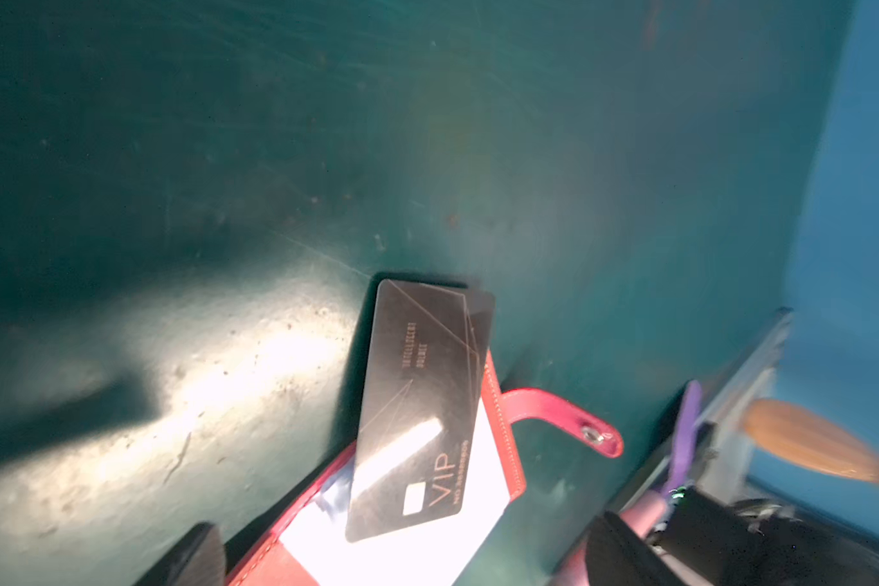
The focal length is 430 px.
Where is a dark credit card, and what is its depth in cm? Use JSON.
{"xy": [432, 322], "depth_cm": 15.2}
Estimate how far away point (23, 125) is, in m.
0.079
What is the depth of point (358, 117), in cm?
11.8
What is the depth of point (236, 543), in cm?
13.5
